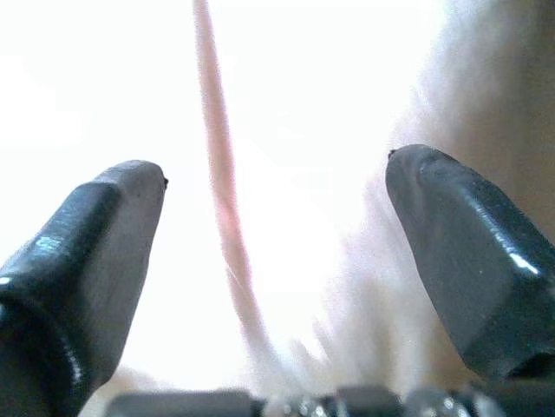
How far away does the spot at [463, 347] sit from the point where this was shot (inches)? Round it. about 3 inches
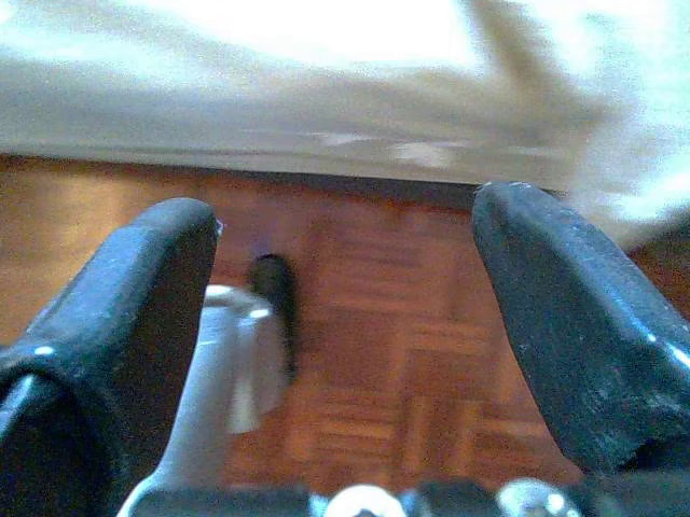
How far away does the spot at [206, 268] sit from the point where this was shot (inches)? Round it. about 4 inches
